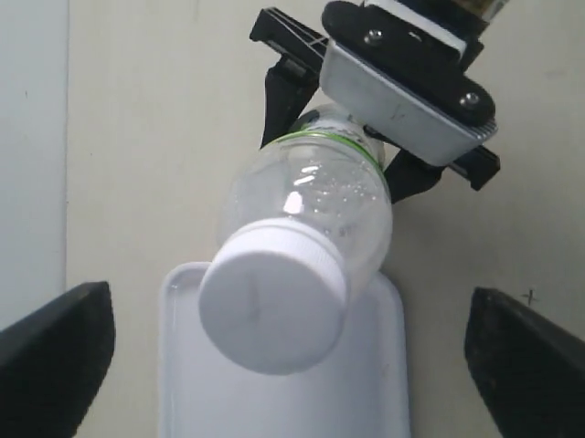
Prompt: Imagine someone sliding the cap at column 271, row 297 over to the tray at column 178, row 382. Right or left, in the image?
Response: left

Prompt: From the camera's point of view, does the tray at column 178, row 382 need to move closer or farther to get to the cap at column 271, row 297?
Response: closer

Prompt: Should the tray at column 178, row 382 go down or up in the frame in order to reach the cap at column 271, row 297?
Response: up

